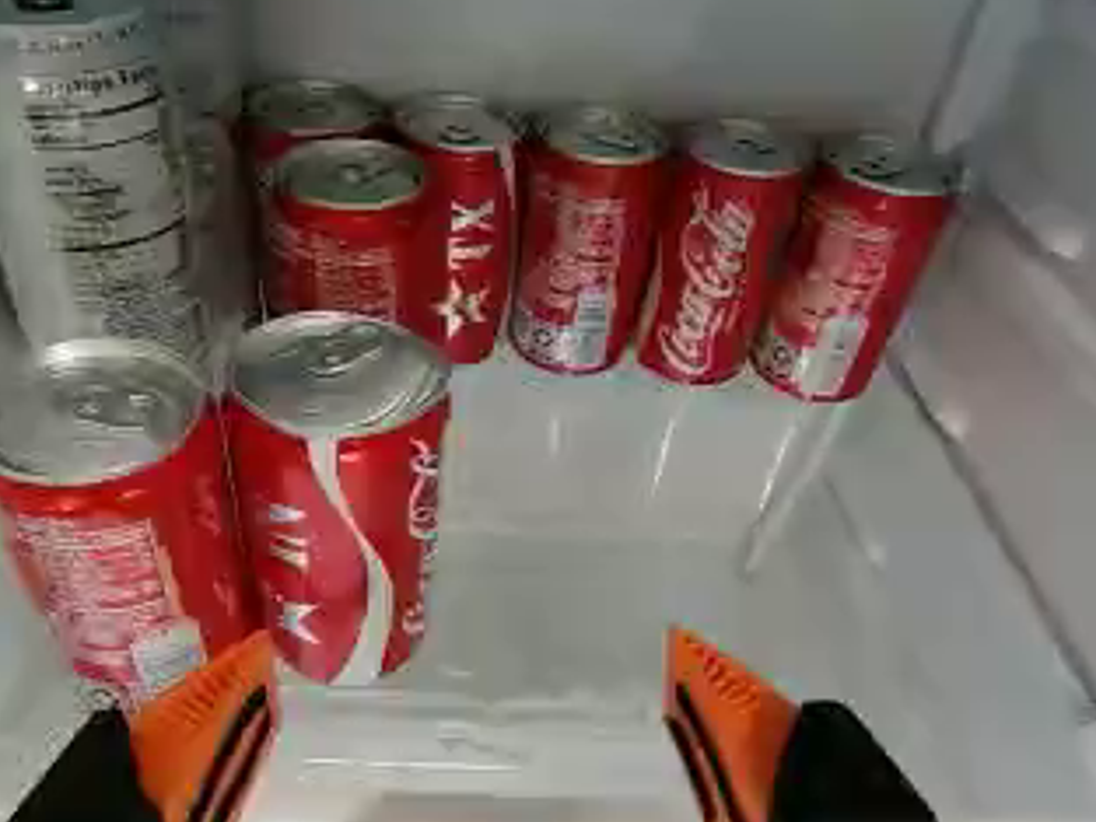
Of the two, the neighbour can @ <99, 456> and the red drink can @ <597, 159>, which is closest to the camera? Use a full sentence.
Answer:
Of the neighbour can @ <99, 456> and the red drink can @ <597, 159>, the one in front from the camera's view is the neighbour can.
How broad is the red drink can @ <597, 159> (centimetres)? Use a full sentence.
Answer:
Width-wise, the red drink can @ <597, 159> comes in at 5.2 centimetres.
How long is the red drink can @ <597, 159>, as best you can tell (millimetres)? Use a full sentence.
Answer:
Tip to tip, the red drink can @ <597, 159> measures about 111 millimetres.
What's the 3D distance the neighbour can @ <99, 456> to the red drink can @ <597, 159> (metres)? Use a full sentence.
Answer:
The distance separating the neighbour can @ <99, 456> and the red drink can @ <597, 159> is roughly 0.221 metres.
